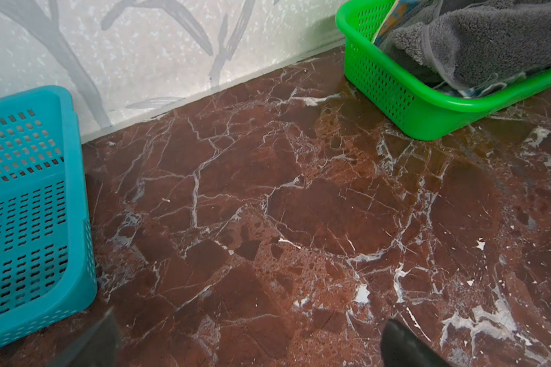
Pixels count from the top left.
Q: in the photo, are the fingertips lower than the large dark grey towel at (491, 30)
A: yes
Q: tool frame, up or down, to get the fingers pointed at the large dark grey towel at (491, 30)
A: up
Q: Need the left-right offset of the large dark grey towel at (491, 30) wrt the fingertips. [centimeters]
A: 26.4 cm to the right
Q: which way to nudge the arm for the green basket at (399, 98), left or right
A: right
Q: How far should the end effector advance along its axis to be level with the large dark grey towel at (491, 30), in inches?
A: approx. 10.3 in
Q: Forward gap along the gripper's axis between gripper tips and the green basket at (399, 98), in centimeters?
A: approx. 32.6 cm
